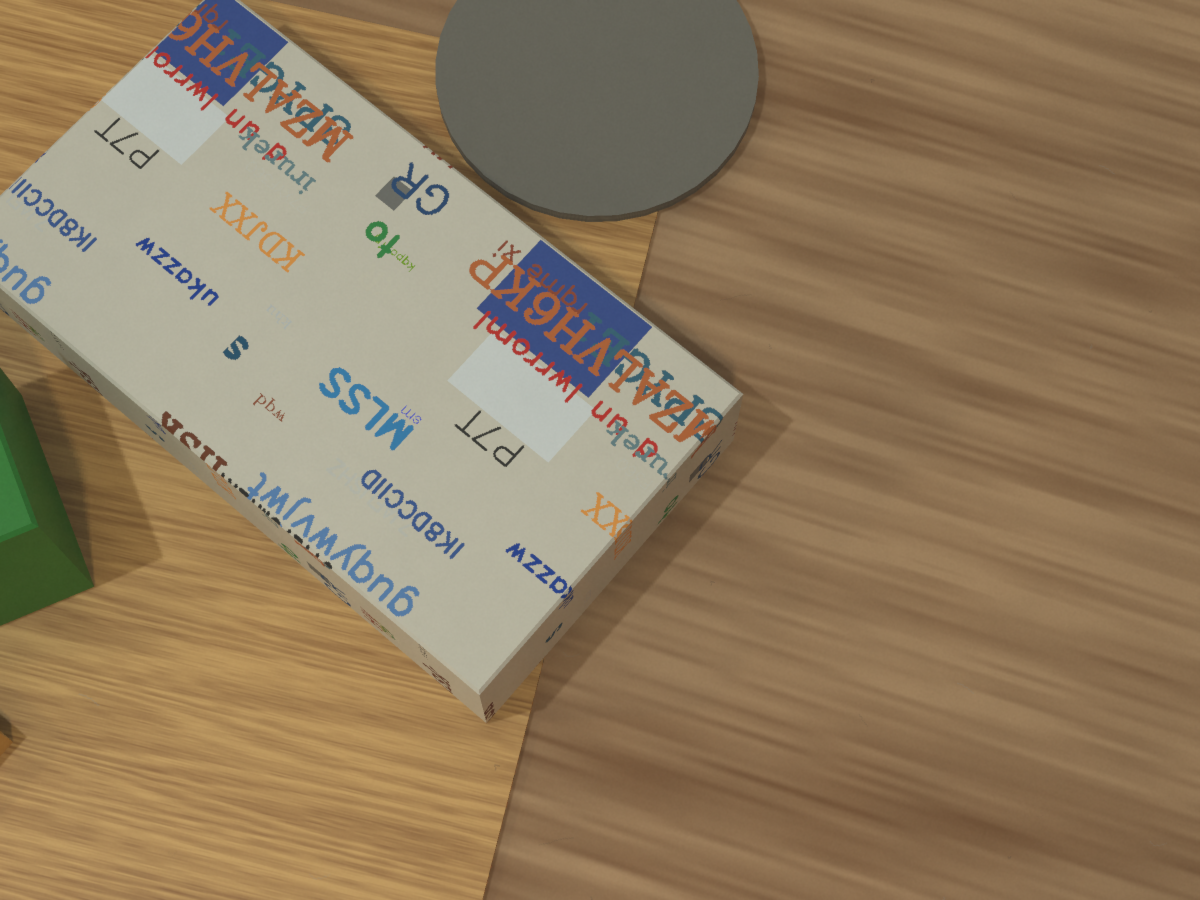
**For this image, determine the depth of point (396,175). In millimetres, please. Leave out the unit.**
512

**Which one is more in the foreground, point (677,42) or point (340,551)?**
point (340,551)

**How far away does point (552,757) sit from the point where this was shot in millimetres? Leave out the unit.**
505

**In this picture, how far from the camera is point (298,289) in millimetres? Leave out the unit.**
502

